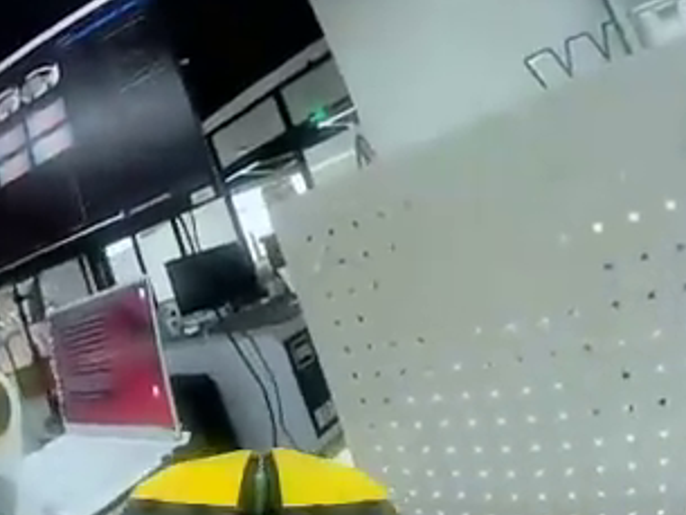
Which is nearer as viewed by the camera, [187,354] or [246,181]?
[187,354]

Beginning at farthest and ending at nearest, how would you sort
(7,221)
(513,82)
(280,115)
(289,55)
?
(280,115) > (289,55) > (513,82) > (7,221)

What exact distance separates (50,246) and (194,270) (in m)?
2.382

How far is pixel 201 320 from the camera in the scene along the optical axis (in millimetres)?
2955

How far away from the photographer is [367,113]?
9.731 feet

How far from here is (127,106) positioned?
566mm

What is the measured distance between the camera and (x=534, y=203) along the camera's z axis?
0.295 m

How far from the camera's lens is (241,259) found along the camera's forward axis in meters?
3.137

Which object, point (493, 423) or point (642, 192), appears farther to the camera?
point (493, 423)

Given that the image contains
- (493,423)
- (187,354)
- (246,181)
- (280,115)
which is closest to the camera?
(493,423)

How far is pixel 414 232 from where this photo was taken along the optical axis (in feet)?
1.158

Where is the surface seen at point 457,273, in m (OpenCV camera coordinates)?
(0.084, 0.012, 0.341)

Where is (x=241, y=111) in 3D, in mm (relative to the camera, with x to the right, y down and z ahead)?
(-974, -1448, 4491)

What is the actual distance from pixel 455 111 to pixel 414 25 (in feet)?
1.934

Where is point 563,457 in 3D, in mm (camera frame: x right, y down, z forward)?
(177, 154, 320)

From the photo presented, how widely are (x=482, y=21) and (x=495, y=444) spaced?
2731mm

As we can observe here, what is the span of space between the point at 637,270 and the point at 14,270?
773mm

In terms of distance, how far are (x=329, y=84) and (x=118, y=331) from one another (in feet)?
11.905

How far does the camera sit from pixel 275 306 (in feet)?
9.403

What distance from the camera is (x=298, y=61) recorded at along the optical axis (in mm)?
3864

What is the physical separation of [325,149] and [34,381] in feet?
12.008

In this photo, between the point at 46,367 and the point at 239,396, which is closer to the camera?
the point at 239,396

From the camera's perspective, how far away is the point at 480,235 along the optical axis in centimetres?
32.4
